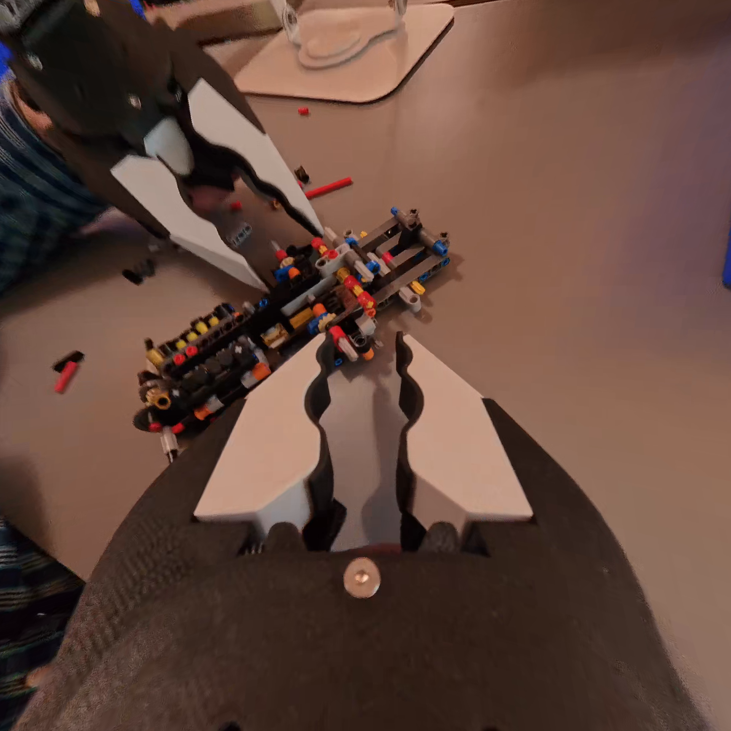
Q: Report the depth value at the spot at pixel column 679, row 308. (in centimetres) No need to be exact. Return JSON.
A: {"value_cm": 15}
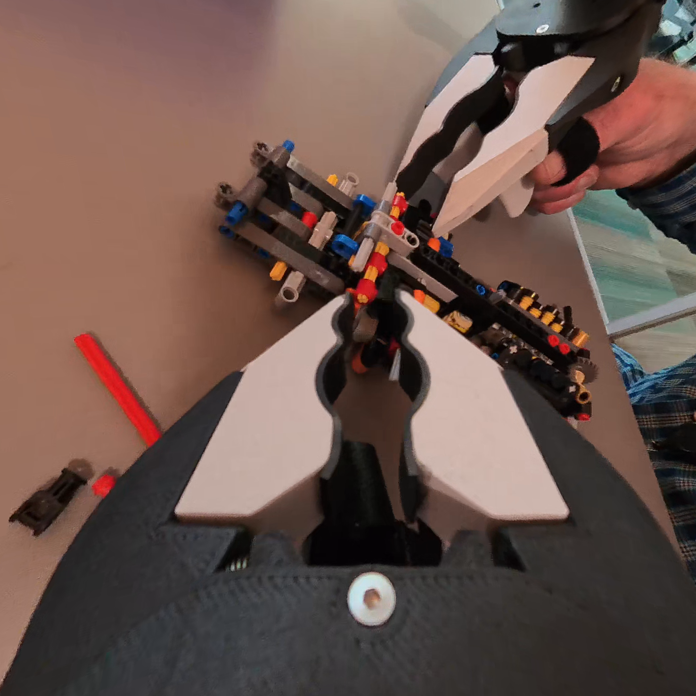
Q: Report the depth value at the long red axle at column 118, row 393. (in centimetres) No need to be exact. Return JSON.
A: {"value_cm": 13}
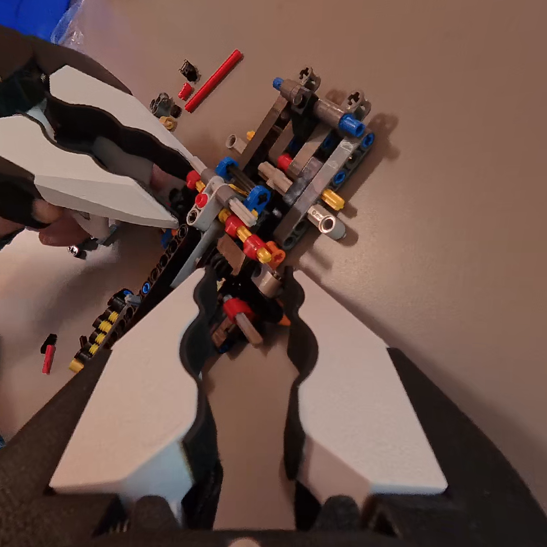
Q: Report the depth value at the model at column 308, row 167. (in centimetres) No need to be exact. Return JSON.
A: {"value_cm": 15}
